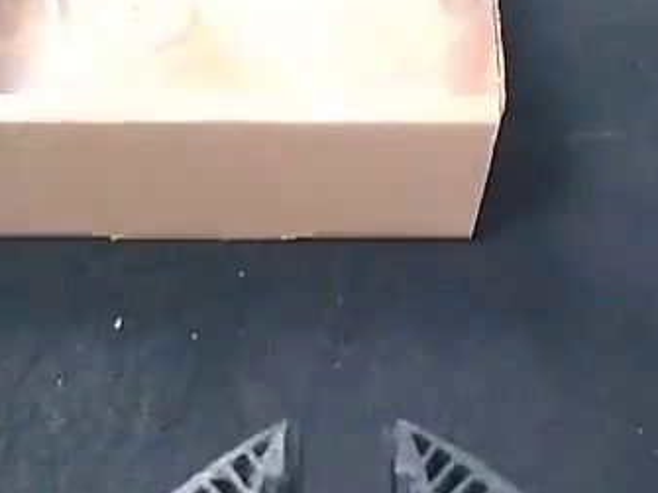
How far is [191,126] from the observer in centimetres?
23.1

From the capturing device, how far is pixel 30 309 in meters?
0.262

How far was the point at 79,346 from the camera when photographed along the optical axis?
0.836 feet

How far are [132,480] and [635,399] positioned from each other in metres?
0.137

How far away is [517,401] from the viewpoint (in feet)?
0.787

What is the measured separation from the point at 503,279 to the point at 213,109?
0.316 feet

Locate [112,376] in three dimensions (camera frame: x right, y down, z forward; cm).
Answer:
(-5.9, 3.6, 24.9)

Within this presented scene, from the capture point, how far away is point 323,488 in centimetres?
23.1

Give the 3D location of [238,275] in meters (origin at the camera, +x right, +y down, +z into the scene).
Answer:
(-0.026, 0.009, 0.261)

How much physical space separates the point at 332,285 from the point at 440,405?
0.154 ft

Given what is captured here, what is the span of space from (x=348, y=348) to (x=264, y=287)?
3.1 cm

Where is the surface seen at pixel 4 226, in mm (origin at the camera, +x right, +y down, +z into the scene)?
(-95, -5, 272)

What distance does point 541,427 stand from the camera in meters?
0.236

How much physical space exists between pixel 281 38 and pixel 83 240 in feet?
0.313

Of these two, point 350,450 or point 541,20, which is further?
point 541,20

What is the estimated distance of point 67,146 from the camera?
239 millimetres

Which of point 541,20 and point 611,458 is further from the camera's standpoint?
point 541,20

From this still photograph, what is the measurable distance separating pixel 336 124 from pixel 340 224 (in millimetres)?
45

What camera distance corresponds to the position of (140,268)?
26.4 cm

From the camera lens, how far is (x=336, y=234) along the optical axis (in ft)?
0.883
